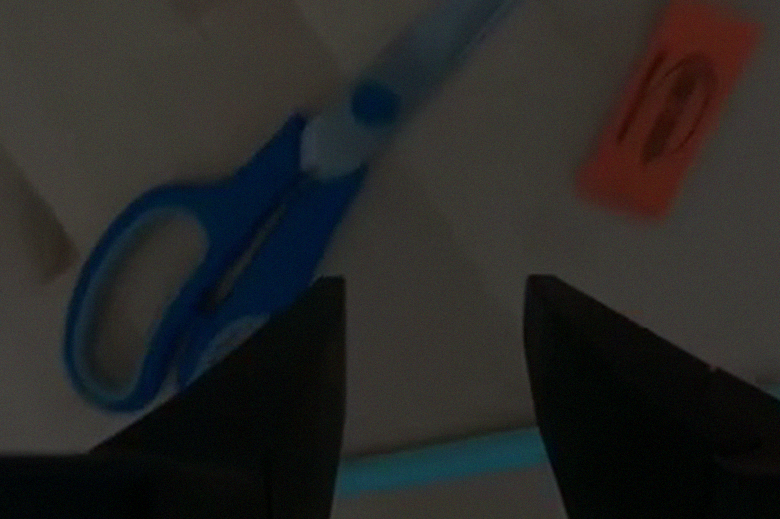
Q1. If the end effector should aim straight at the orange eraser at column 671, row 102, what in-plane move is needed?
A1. right 57 mm, up 16 mm

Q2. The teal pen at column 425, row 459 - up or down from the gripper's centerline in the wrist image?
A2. down

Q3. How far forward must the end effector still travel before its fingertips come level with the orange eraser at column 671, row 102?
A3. ~60 mm

